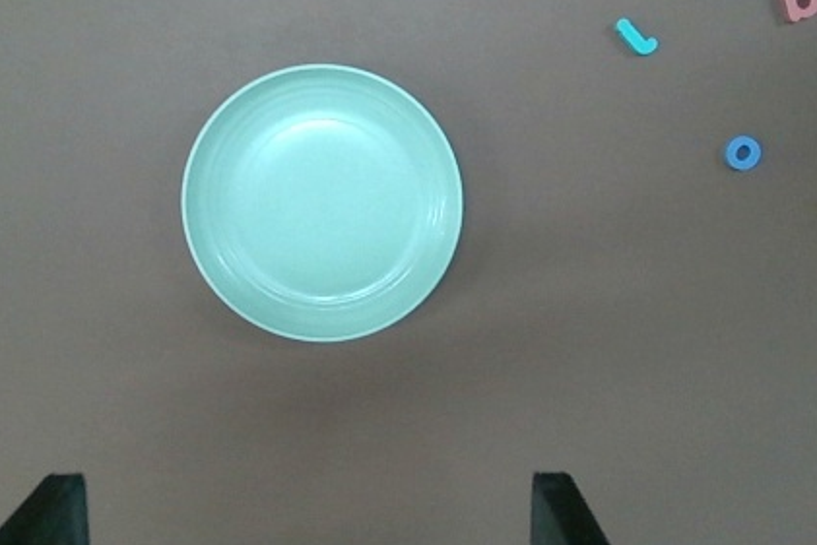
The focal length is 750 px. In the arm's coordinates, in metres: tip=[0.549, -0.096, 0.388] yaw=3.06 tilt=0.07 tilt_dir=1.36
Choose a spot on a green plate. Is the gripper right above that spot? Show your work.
Green plate: at (323, 204)
Spot straight below the gripper: (350, 206)
Offset right in the picture ≈ -0.019 m
Offset up in the picture ≈ 0.001 m
Picture right, in the arm's axes = (cos(yaw), sin(yaw)) = (cos(3.06), sin(3.06)) = (-0.997, 0.082)
Picture up, in the arm's axes = (-sin(yaw), cos(yaw)) = (-0.082, -0.997)
Move = offset right × picture right + offset up × picture up = -0.019 × (-0.997, 0.082) + 0.001 × (-0.082, -0.997) = (0.019, -0.003) m
New position = tip + move = (0.549, -0.096) + (0.019, -0.003) = (0.568, -0.099) m
Distance to move = √(0.019² + (-0.003)²) = 0.019 m
Lined up (within 0.02 m)? 0.019 < 0.02, so yes
